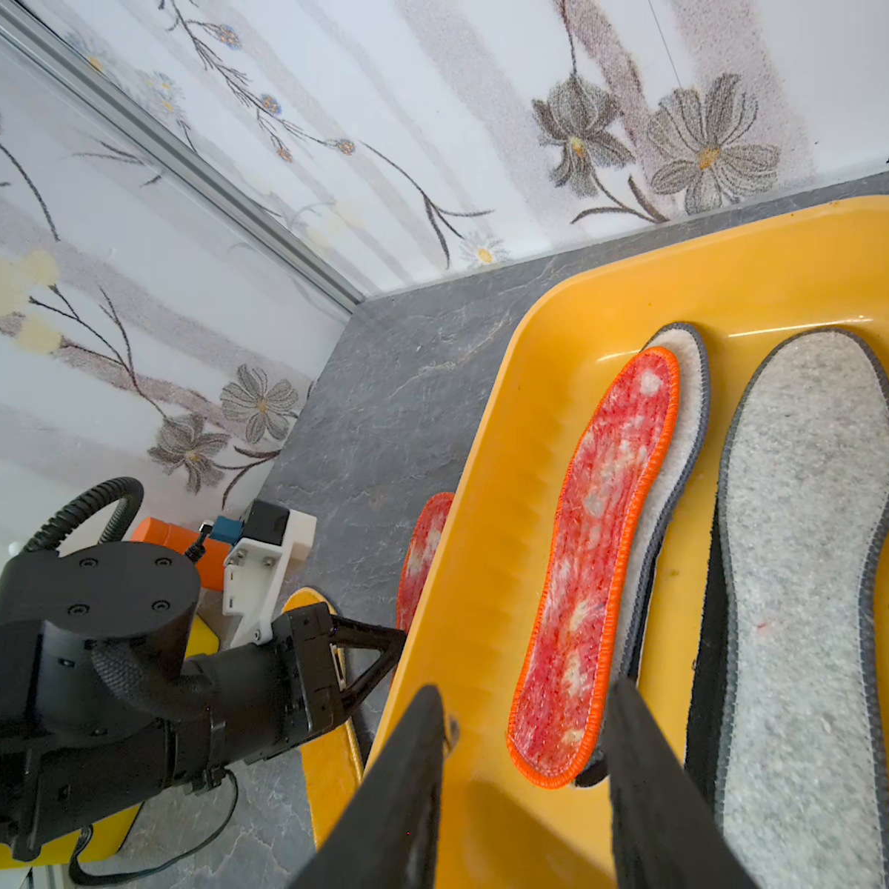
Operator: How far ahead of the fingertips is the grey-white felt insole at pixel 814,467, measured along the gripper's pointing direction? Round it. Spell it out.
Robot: Fifteen centimetres.
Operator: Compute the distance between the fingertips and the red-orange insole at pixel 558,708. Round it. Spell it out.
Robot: Eighteen centimetres.
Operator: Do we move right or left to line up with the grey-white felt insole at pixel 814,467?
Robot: Right.
